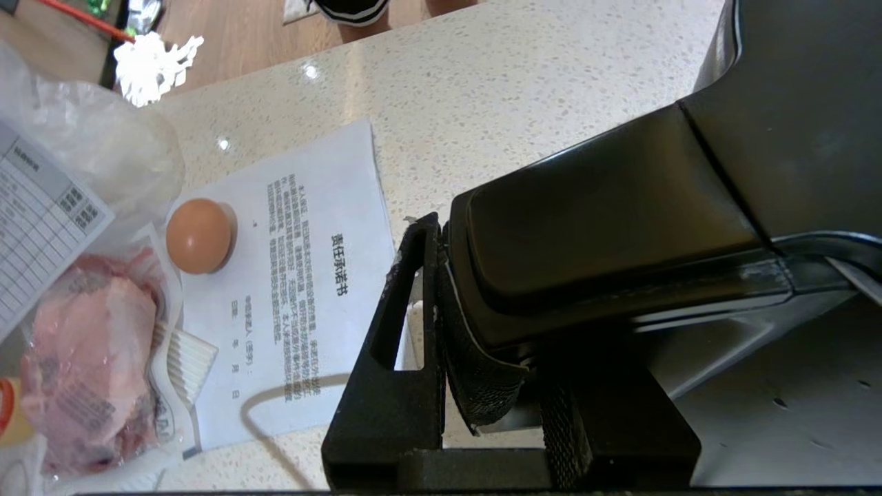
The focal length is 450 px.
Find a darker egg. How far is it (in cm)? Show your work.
Pixel: (198, 236)
Edge pixels: (201, 198), (201, 274)
Span in the image = 274 − 198 = 76 px
True span ≈ 5.8 cm
Depth = focal length × true span / span in the image = 450 × 5.8 / 76 = 34.3 cm
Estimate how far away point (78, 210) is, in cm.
33.7
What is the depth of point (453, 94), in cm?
32.9
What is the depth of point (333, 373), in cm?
29.3
